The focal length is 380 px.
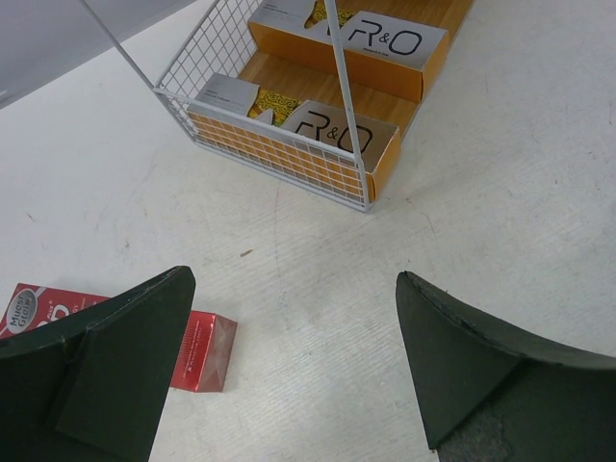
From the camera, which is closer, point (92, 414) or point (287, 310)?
point (92, 414)

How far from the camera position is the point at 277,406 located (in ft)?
0.922

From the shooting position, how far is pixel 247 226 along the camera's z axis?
34.3cm

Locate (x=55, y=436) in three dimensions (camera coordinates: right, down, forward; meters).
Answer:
(-0.046, 0.037, 0.069)

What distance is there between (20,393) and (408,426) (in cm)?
25.3

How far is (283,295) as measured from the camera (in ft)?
1.024

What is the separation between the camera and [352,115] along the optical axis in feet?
0.682

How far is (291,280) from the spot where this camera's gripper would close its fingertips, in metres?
0.167

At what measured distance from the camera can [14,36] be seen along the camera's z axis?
0.463m

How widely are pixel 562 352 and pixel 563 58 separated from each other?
0.370m

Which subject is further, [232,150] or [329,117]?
[232,150]

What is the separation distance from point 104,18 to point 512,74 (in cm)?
49.5

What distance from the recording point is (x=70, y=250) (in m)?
0.377

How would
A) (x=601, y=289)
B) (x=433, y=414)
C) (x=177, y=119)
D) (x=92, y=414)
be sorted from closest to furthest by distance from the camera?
(x=92, y=414) < (x=433, y=414) < (x=601, y=289) < (x=177, y=119)

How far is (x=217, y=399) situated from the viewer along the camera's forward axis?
292mm

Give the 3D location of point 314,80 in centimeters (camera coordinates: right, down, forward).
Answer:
(0.8, -15.3, 37.2)

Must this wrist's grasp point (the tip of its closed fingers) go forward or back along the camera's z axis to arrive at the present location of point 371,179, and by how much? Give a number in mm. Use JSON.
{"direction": "forward", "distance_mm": 129}

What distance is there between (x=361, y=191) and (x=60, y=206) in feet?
1.064

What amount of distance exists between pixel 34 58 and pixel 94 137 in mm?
177

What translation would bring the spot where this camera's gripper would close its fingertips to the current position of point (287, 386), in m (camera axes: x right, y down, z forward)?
(-0.009, 0.097, 0.135)

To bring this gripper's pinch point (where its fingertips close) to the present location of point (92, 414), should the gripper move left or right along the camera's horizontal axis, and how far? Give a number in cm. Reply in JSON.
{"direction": "left", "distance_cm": 4.1}

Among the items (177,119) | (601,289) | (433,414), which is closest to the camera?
(433,414)

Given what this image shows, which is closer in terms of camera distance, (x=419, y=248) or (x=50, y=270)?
(x=419, y=248)

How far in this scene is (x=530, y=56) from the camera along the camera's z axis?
345 millimetres

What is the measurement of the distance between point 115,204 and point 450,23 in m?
0.379

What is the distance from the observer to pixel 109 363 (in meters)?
0.086

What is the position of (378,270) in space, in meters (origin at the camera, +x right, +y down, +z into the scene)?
(0.058, 0.028, 0.303)
